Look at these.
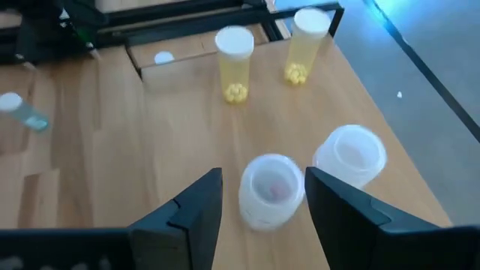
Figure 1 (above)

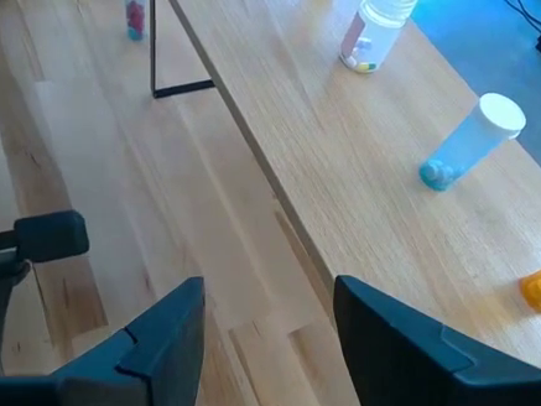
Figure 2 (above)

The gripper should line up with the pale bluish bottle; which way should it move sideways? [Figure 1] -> Left.
